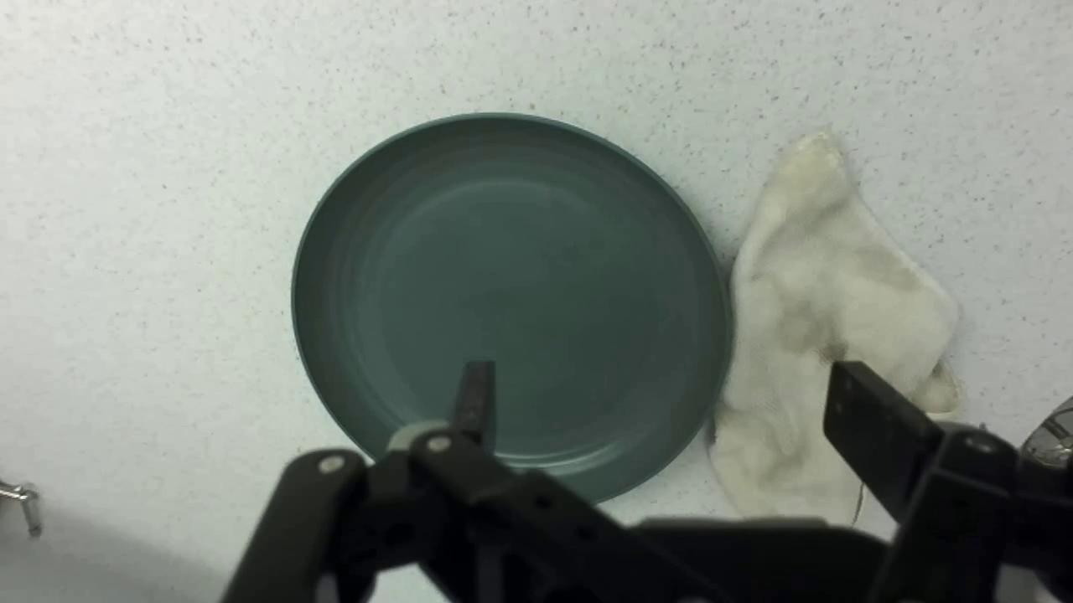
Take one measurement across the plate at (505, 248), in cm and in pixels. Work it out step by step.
Real size ≈ 25.5 cm
Edge pixels: (297, 256), (729, 341)
Size in pixels = √((729 − 297)² + (341 − 256)²) = 440 px
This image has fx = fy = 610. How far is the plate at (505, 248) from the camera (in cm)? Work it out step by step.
Depth = focal length × real size / size in pixels = 610 × 25.5 / 440 = 35.4 cm
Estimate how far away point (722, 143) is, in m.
0.327
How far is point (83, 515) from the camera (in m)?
0.502
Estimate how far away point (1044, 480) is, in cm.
11.2
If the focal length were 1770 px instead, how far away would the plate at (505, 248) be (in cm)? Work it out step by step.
Depth = focal length × real size / size in pixels = 1770 × 25.5 / 440 = 102.6 cm
